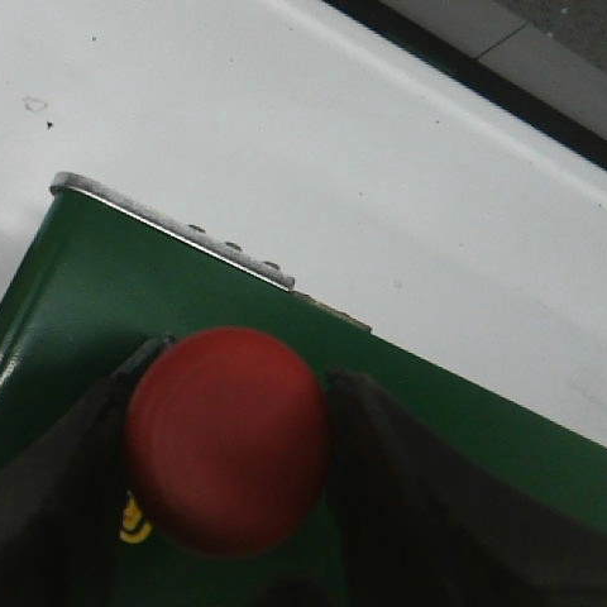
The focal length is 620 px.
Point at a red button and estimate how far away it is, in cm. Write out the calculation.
Position in the image: (228, 424)
Edge pixels: (227, 328), (227, 555)
Apparent size = 555 − 328 = 227 px
True size ≈ 4.0 cm
Depth = focal length × true size / apparent size = 620 × 4.0 / 227 = 10.9 cm
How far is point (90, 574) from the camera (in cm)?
9.5
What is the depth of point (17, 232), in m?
0.245
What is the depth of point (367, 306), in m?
0.289
